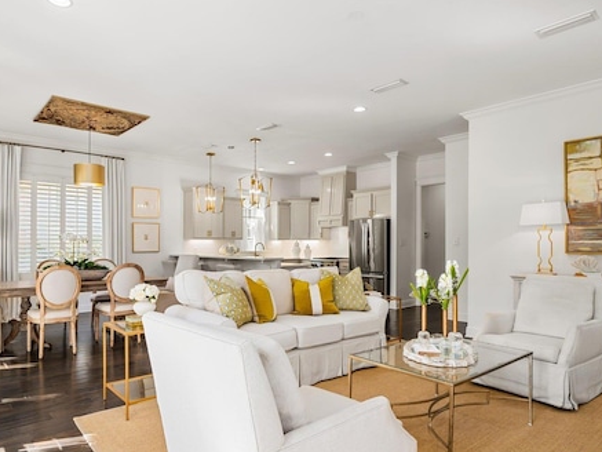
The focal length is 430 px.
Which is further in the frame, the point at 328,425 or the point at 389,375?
the point at 389,375

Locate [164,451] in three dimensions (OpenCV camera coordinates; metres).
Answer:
(-0.80, 1.31, 2.40)

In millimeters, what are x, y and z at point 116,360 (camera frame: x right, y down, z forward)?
(-1902, 1383, 4246)

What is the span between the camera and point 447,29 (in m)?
3.49

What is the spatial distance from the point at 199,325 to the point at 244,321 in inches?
82.3

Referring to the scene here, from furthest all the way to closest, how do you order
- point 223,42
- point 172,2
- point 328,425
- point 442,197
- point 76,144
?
point 442,197 > point 76,144 > point 223,42 > point 172,2 > point 328,425

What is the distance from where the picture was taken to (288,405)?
150 centimetres

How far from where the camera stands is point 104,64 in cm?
392

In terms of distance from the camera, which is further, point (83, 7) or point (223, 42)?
point (223, 42)

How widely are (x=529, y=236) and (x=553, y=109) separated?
138 centimetres

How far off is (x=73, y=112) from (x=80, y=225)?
7.94 feet

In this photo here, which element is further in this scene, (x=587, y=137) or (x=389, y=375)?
(x=587, y=137)

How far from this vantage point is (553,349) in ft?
11.0

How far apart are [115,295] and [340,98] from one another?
11.2 ft

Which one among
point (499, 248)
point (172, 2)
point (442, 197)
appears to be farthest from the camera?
point (442, 197)

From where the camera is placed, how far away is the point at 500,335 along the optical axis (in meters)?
3.77

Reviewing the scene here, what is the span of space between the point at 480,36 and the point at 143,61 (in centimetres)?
283

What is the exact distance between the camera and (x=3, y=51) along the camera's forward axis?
3618 mm

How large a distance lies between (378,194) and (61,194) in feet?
18.6

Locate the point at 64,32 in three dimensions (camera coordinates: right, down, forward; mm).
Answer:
(-1848, -1500, 3328)

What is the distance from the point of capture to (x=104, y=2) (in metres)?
2.95

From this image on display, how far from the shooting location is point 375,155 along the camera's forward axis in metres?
8.11

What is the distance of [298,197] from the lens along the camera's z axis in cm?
1022
